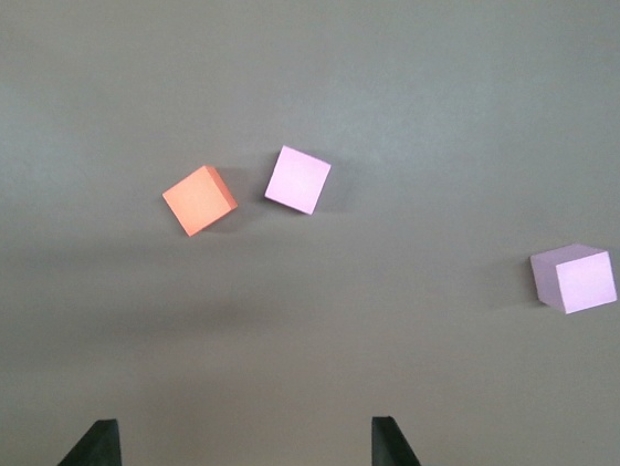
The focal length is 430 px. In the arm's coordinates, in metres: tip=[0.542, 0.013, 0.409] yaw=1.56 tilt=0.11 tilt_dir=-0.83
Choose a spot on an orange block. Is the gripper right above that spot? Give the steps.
Orange block: pixel (200, 198)
Spot straight below the gripper: (289, 253)
Offset right in the picture ≈ -0.100 m
Offset up in the picture ≈ 0.074 m
Picture right, in the arm's axes = (cos(yaw), sin(yaw)) = (cos(1.56), sin(1.56)) = (0.011, 1.000)
Picture up, in the arm's axes = (-sin(yaw), cos(yaw)) = (-1.000, 0.011)
Move = offset right · picture right + offset up · picture up = -0.100 · (0.011, 1.000) + 0.074 · (-1.000, 0.011) = (-0.075, -0.099) m
Target = tip + move = (0.542, 0.013) + (-0.075, -0.099) = (0.467, -0.086) m
Distance to move = √((-0.075)² + (-0.099)²) = 0.124 m
Lined up (within 0.02 m)? 0.124 ≥ 0.02, so no
